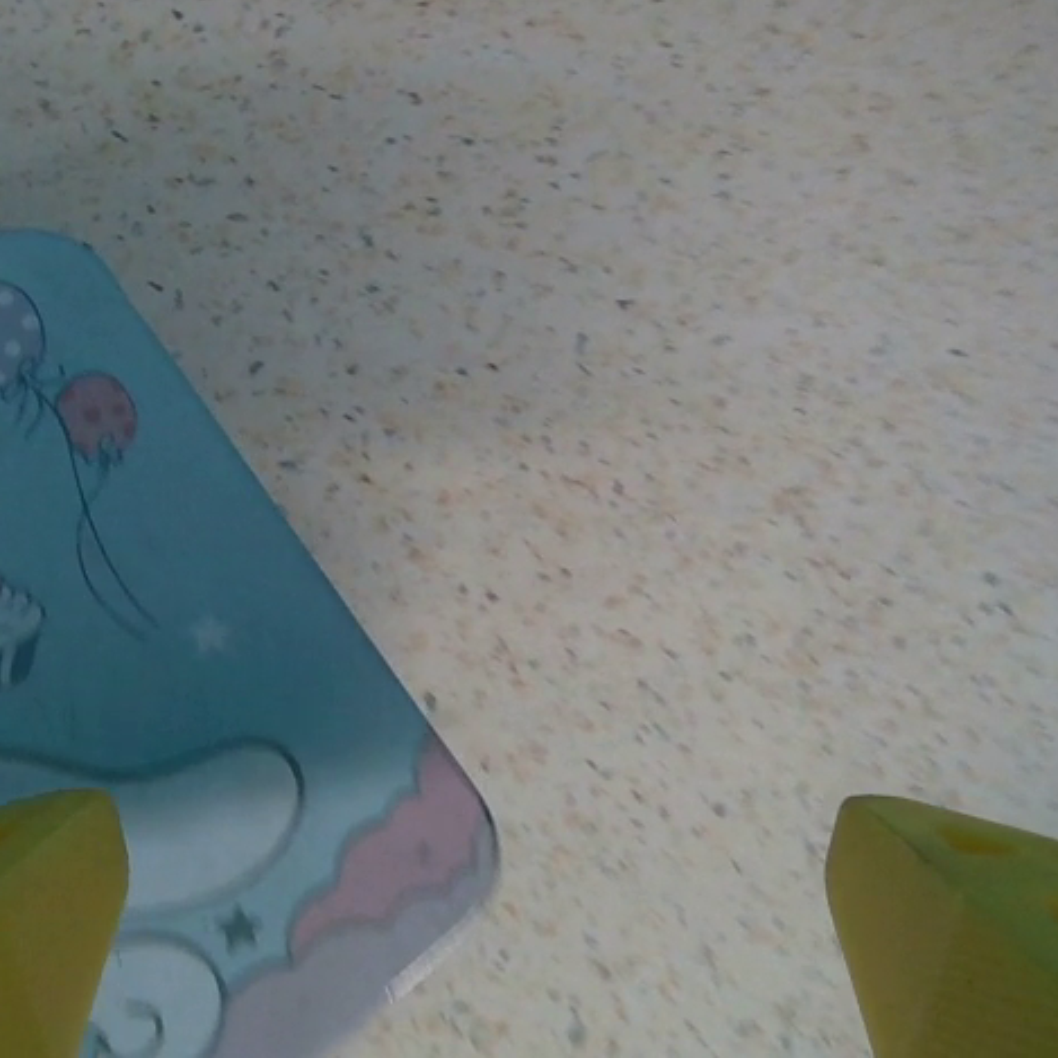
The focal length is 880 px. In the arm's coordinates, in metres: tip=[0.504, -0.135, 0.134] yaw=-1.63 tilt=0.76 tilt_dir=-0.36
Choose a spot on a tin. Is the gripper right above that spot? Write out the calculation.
Tin: at (12, 653)
Where the gripper would land: (403, 807)
Error right in the image ≈ -0.056 m
Error up in the image ≈ 0.021 m
Image right, in the arm's axes = (cos(yaw), sin(yaw)) = (cos(-1.63), sin(-1.63)) = (-0.059, -0.998)
Image up, in the arm's axes = (-sin(yaw), cos(yaw)) = (0.998, -0.059)
Move = error right × image right + error up × image up = -0.056 × (-0.059, -0.998) + 0.021 × (0.998, -0.059) = (0.024, 0.055) m
Goal = tip + move = (0.504, -0.135) + (0.024, 0.055) = (0.528, -0.080) m
Distance to move = √(0.024² + 0.055²) = 0.060 m
Lined up (within 0.02 m)? 0.060 ≥ 0.02, so no
